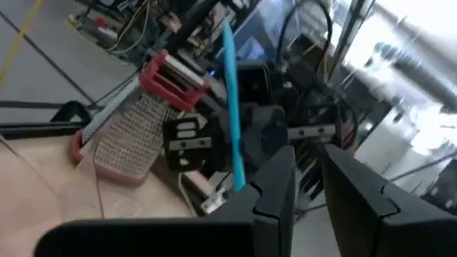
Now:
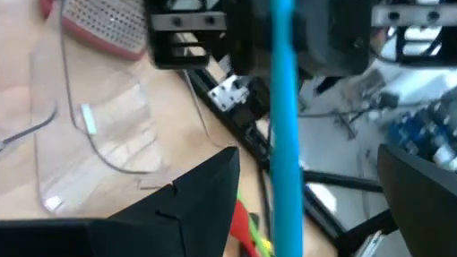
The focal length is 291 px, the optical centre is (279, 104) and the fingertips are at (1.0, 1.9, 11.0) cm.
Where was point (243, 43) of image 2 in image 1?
[221, 154]
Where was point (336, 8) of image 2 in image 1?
[265, 133]
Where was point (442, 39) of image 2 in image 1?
[333, 142]
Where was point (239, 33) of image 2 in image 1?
[219, 149]
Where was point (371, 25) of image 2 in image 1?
[288, 138]
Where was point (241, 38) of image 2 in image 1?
[220, 152]
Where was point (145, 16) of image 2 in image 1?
[163, 144]
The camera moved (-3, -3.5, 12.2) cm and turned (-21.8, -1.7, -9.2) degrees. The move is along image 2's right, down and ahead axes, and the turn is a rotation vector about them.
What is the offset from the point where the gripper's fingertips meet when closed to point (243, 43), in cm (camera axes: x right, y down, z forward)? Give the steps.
In image 1: (221, 154)
Lens distortion: small, but the point shifts too little to triangulate reliably
Estimated depth ≈ 14.9 cm
Right of the camera = (x − centre x) × depth ÷ focal length = (243 − 279) × 14.9 ÷ 291 = -1.8 cm
Down from the camera = (y − centre y) × depth ÷ focal length = (43 − 104) × 14.9 ÷ 291 = -3.1 cm
From the fingertips = (right, down, depth) − fingertips = (-1.8, -3.1, 14.9) − (1.0, 1.9, 11.0) = (-2.8, -5.0, 3.9) cm
Between the fingers? no
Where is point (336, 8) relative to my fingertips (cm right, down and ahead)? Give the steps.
In image 1: (265, 133)
Lens distortion: small
With the camera's turn undone = (265, 133) rotated by (21.8, 1.7, 9.2) degrees = (278, 18)
Parallax in x = 278 − 336 = -58 px
Pixels from centre = 278 − 279 = -1 px
Depth = (focal length × move right − pixels from centre × move ahead) ÷ parallax = (291 × (-3) − (-1) × 12.2) ÷ (-58) = (-873 − (-12.2)) ÷ (-58) = -860.8 ÷ (-58) = 14.8 cm
Right of the camera = (x − centre x) × depth ÷ focal length = (336 − 279) × 14.8 ÷ 291 = 2.9 cm
Down from the camera = (y − centre y) × depth ÷ focal length = (8 − 104) × 14.8 ÷ 291 = -4.9 cm
From the fingertips = (right, down, depth) − fingertips = (2.9, -4.9, 14.8) − (1.0, 1.9, 11.0) = (1.9, -6.8, 3.8) cm
Between the fingers? no
